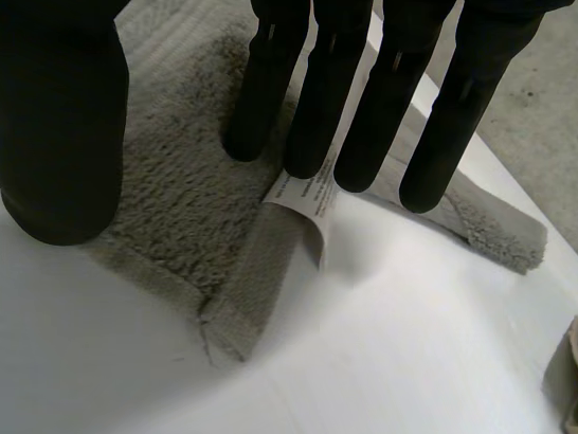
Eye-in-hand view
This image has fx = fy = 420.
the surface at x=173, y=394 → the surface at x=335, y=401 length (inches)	2.0
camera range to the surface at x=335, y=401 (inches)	4.8
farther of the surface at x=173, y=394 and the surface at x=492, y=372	surface at x=492, y=372
